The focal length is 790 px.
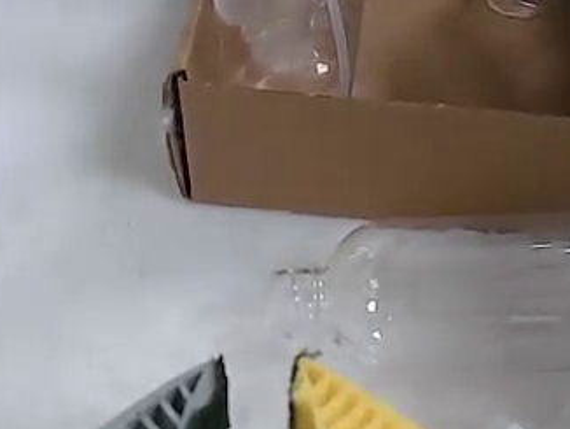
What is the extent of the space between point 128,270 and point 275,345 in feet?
0.160

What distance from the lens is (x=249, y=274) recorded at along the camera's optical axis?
226 millimetres

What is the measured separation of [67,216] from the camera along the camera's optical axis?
238mm

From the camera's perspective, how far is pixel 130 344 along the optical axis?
21.1 centimetres

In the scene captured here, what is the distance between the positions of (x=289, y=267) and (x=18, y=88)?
121mm

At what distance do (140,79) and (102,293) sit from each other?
0.091m

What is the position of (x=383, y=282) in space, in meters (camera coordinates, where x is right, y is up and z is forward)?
(0.028, -0.019, 0.223)

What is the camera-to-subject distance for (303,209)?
234 millimetres

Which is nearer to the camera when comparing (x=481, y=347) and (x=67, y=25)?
(x=481, y=347)

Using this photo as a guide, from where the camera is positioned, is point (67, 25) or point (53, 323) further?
point (67, 25)

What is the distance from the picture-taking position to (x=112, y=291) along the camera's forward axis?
22.1 cm

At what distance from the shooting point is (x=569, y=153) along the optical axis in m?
0.219

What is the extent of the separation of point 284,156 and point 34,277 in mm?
79

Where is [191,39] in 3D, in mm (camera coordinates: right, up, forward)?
(-26, 48, 217)

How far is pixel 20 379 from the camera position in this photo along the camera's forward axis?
204mm

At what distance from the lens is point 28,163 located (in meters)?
0.252

